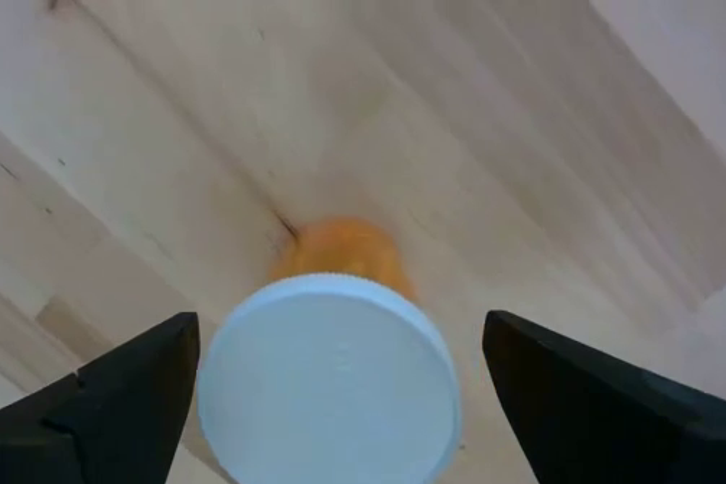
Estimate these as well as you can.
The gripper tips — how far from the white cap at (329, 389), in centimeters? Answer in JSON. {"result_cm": 2.6}
